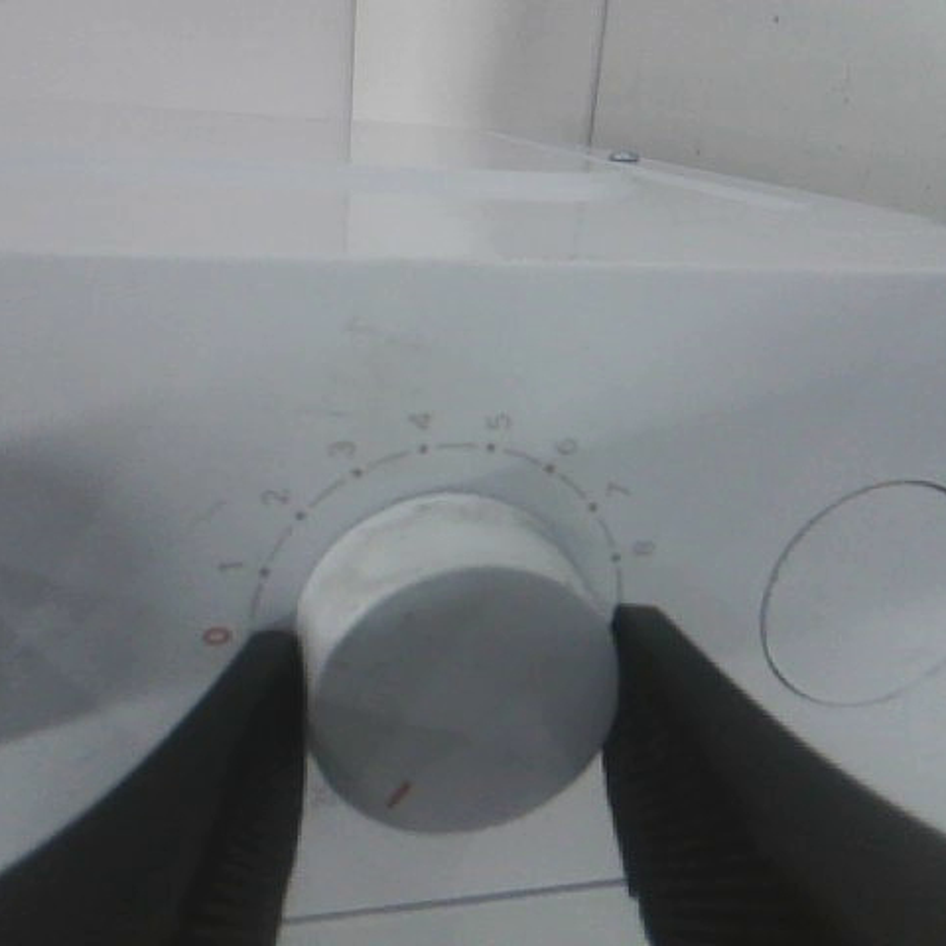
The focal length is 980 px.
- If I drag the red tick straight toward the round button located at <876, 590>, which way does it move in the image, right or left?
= right
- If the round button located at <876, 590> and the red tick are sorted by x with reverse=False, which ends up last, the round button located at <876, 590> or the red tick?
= the round button
